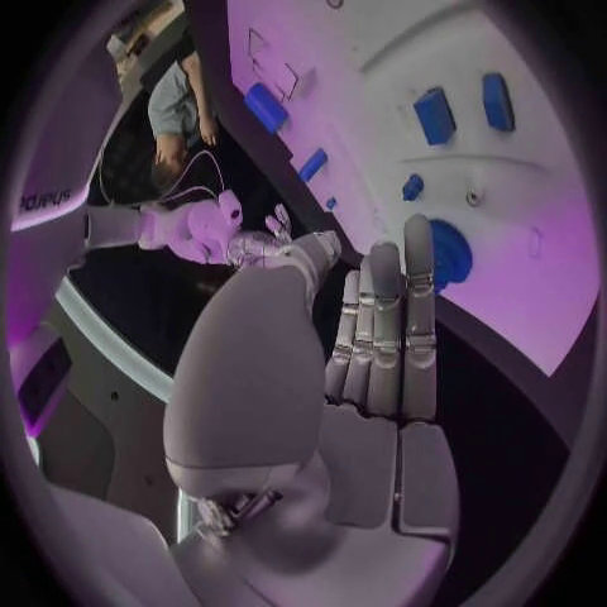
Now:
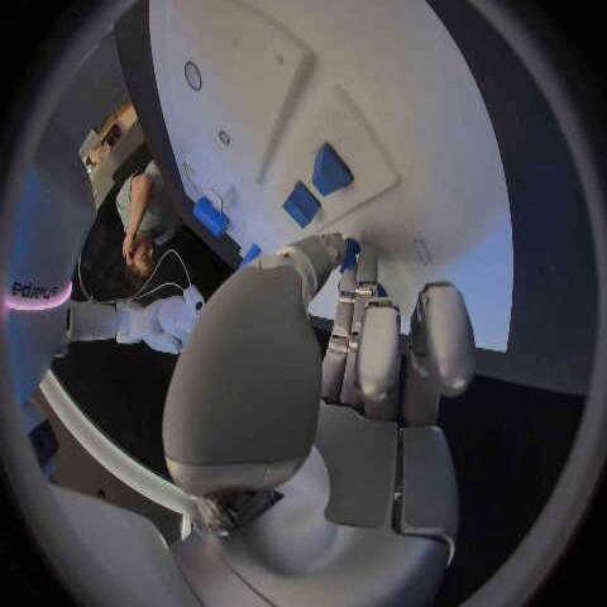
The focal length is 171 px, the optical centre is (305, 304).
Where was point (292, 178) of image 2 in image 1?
[428, 80]
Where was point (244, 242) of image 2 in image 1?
[306, 146]
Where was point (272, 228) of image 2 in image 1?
[355, 135]
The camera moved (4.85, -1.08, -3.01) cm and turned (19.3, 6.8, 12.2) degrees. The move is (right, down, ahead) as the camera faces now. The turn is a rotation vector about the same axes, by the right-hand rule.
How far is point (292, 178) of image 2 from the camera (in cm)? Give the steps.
Same point in image 1: (428, 80)
Lens distortion: too large to triangulate
Estimated depth ~ 11.4 cm
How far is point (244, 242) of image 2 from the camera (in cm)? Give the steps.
Same point in image 1: (306, 146)
Lens distortion: too large to triangulate
Estimated depth ~ 31.1 cm
